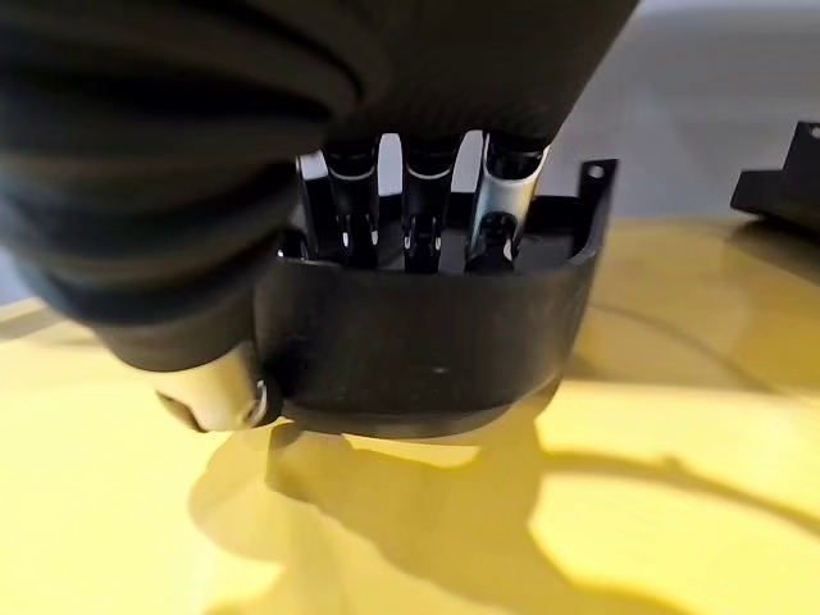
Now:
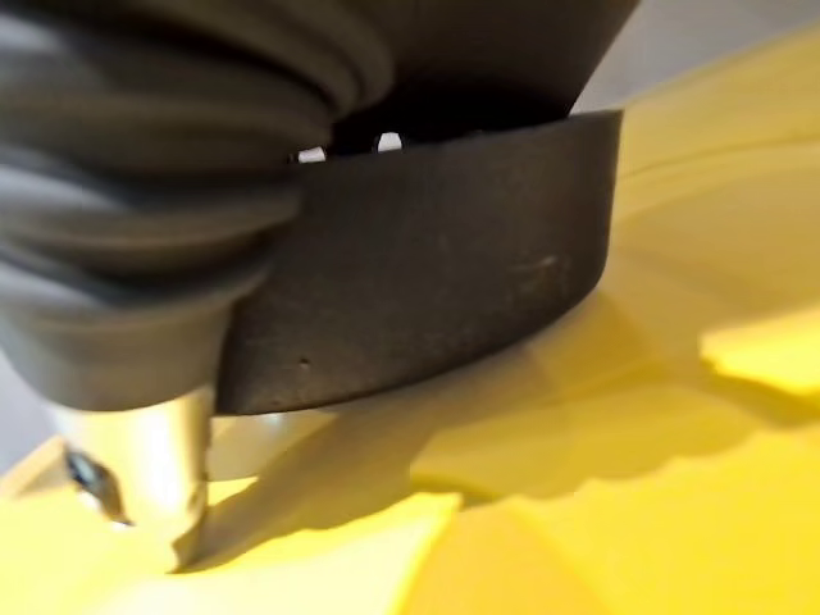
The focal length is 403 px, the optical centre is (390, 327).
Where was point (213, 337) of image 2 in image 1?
on the gripper
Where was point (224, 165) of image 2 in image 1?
on the gripper
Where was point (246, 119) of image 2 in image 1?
on the gripper
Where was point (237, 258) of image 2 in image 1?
on the gripper
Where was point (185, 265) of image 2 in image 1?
on the gripper
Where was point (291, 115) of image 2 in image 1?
on the gripper
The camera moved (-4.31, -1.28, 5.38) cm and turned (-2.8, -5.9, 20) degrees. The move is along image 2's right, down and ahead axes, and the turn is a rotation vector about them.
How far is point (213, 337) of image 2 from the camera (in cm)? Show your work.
In image 1: it moves with the camera, so can't triangulate
Estimated depth: about 6.6 cm
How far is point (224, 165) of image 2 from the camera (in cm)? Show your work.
In image 1: it moves with the camera, so can't triangulate
Estimated depth: about 5.4 cm
